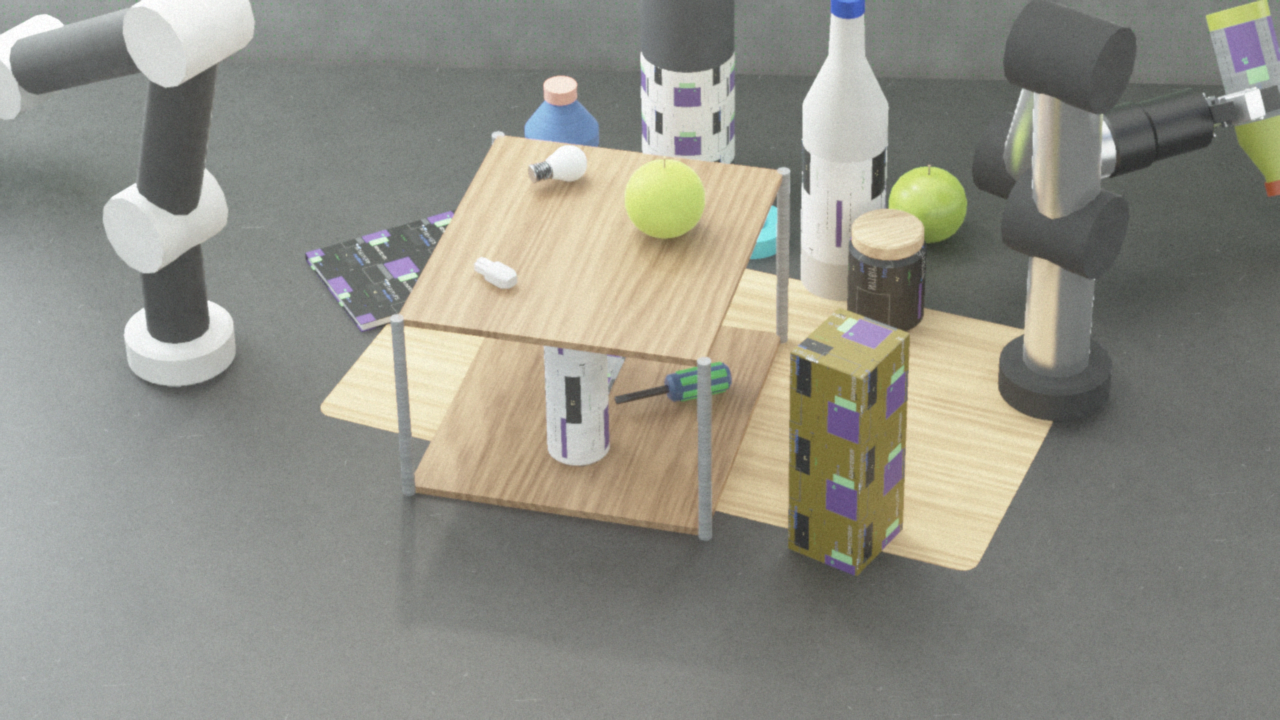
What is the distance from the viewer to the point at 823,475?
2752mm

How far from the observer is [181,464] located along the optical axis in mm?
2930

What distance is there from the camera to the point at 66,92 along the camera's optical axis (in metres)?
3.436

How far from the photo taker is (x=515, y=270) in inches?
111.84

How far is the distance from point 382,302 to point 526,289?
322 millimetres

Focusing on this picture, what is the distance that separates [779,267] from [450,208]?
39.2 cm

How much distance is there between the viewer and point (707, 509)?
2.814 meters

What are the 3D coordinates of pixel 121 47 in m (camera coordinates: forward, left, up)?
(2.892, 0.442, 0.266)

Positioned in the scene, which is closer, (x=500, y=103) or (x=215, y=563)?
(x=215, y=563)

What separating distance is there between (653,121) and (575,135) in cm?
9.5

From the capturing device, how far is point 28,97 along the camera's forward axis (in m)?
3.201

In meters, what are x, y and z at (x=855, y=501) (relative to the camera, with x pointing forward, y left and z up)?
(2.746, -0.174, -0.115)

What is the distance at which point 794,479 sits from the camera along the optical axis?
109.24 inches

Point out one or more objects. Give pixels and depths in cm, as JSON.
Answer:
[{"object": "screwdriver", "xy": [683, 385], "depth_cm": 296.3}, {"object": "can", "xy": [576, 406], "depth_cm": 286.3}]

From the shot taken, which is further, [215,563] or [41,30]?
[41,30]

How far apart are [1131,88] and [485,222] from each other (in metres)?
0.820

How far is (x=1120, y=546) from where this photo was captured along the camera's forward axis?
2.818 meters

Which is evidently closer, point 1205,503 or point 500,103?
point 1205,503
